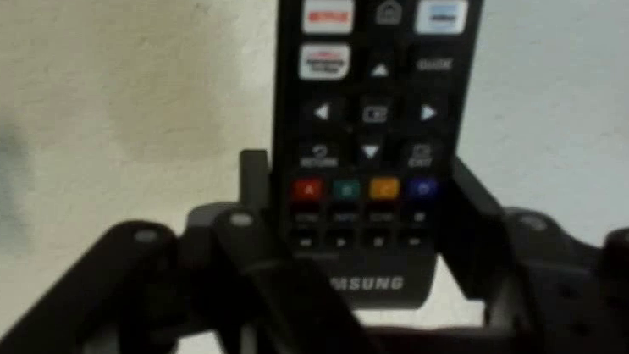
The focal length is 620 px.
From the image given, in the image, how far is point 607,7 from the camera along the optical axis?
1.012 feet

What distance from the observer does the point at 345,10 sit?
130 millimetres

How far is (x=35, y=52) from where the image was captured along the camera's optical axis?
0.217 metres

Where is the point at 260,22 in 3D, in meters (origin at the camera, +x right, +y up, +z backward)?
(-0.022, 0.062, -0.246)

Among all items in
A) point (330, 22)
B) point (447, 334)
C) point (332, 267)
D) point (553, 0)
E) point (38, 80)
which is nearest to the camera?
point (447, 334)

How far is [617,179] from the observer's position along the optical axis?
0.335m

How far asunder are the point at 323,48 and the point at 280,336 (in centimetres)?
6.7

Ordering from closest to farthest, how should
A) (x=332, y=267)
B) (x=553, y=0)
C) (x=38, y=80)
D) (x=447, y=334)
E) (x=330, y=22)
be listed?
(x=447, y=334), (x=330, y=22), (x=332, y=267), (x=38, y=80), (x=553, y=0)

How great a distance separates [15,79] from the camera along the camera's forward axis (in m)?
0.217

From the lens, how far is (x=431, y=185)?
15.3 cm

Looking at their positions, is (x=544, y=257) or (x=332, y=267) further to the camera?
(x=332, y=267)

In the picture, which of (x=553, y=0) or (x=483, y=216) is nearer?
(x=483, y=216)

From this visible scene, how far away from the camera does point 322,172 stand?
0.482 feet

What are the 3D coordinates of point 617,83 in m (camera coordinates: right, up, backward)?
(0.145, 0.046, -0.320)

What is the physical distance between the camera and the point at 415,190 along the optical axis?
15.3 cm

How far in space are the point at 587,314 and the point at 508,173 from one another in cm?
22.0

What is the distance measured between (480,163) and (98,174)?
176mm

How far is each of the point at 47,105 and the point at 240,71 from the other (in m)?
0.076

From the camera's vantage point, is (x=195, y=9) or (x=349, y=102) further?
(x=195, y=9)

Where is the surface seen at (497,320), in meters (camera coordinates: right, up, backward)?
(0.034, -0.027, -0.127)

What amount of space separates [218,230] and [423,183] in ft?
0.178

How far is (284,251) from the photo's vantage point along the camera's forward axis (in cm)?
11.5

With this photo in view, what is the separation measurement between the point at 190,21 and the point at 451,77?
0.423 ft
